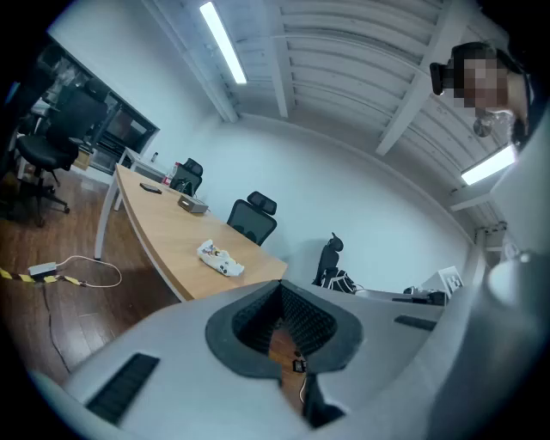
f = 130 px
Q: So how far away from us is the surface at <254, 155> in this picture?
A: ~2.12 meters
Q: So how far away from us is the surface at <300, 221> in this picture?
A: ~1.81 meters
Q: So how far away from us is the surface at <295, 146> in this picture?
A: ~2.01 meters
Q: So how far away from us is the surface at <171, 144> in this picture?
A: ~2.03 meters
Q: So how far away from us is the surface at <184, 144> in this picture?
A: ~2.27 meters
